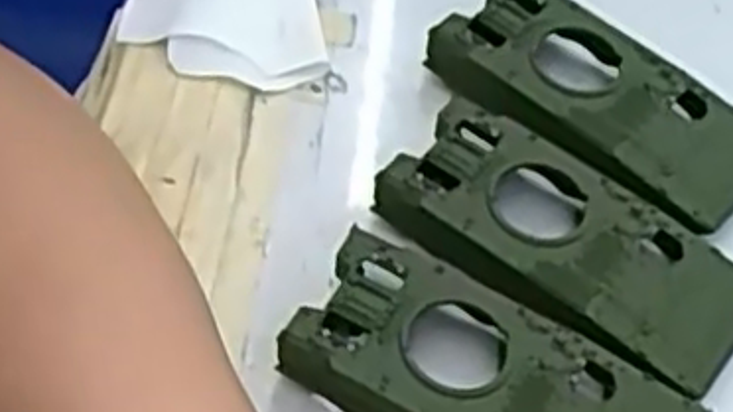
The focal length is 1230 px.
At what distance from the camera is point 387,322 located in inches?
12.93

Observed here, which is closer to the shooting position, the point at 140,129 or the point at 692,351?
the point at 692,351

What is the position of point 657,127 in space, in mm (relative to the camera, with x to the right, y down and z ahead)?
(88, -24, 387)

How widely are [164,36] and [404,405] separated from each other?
15.8 cm

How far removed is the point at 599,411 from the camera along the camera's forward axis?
12.74 inches

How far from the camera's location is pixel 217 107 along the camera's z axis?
0.388 m

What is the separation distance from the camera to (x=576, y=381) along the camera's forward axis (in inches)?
12.94

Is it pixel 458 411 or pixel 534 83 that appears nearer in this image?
pixel 458 411

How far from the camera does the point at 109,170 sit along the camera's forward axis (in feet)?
1.001

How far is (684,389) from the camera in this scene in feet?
1.101

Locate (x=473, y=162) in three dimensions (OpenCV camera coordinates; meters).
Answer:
(0.031, -0.013, 0.369)

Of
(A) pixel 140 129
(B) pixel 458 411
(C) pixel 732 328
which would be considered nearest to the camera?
(B) pixel 458 411

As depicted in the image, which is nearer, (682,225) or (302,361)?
(302,361)

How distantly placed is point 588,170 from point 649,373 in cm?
6.5

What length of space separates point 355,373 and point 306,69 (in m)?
0.123

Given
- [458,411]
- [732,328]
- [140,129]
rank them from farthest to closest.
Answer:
[140,129]
[732,328]
[458,411]

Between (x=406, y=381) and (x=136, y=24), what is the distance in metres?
0.165

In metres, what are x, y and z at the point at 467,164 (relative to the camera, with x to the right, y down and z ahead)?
(0.029, -0.012, 0.368)

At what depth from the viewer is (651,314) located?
34.5cm

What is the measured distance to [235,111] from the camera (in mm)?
390

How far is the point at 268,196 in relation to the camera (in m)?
0.375

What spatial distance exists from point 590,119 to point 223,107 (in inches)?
4.45

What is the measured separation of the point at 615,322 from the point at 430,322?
5.1cm
